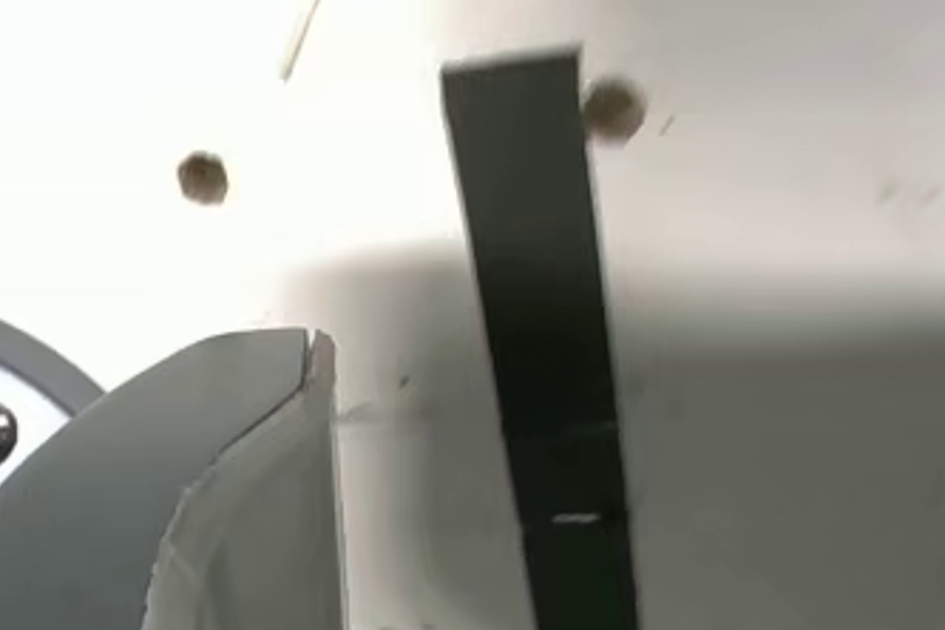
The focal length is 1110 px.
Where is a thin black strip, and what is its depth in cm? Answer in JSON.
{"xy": [509, 109], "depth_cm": 16.2}
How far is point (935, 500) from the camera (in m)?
0.181
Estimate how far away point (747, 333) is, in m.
0.172
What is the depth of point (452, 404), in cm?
19.1
